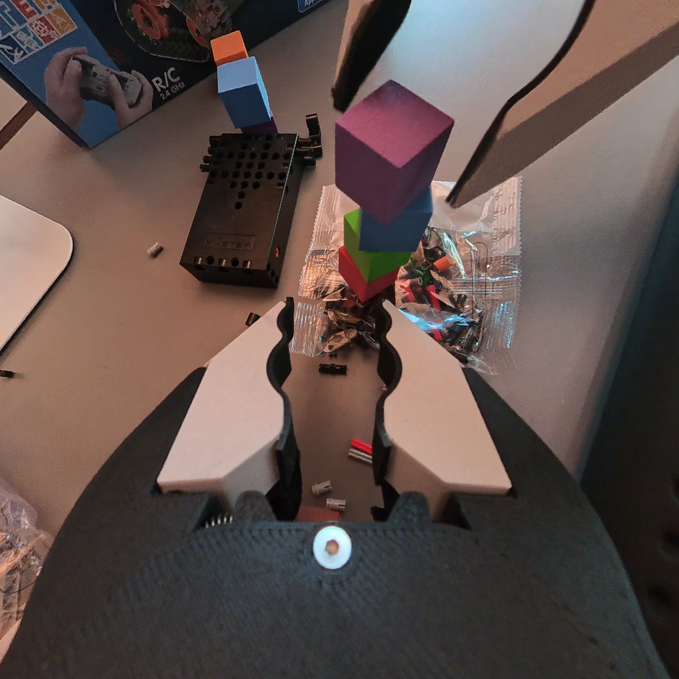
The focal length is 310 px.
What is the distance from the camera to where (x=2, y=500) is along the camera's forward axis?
0.529ft

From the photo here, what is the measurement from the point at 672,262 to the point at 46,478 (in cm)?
37.4

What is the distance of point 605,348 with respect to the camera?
0.553 ft

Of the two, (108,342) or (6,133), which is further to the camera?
(6,133)

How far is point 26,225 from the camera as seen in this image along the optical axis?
237 mm

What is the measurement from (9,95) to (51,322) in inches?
10.51

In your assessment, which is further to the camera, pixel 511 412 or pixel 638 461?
pixel 638 461

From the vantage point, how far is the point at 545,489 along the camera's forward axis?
0.06 meters

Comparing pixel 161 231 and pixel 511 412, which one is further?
pixel 161 231

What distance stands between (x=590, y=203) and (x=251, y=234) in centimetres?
21.1

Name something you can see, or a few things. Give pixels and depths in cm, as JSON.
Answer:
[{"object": "purple cube", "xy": [392, 148], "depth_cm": 8.4}, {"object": "orange cube", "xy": [228, 47], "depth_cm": 23.5}, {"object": "blue toy box", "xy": [68, 69], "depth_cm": 20.9}, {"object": "black perforated block", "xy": [246, 207], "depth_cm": 19.2}, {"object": "light blue cube", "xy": [242, 92], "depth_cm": 19.0}]

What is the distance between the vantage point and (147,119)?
0.26 meters

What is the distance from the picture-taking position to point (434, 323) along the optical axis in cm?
17.4

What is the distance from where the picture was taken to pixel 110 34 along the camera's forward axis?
0.682 ft

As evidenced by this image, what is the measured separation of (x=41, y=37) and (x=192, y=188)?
118 mm

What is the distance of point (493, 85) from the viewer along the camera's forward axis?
0.23 metres

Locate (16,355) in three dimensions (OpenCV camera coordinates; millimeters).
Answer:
(-224, 11, 209)

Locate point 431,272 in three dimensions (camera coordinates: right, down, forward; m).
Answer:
(0.055, -0.040, 0.183)
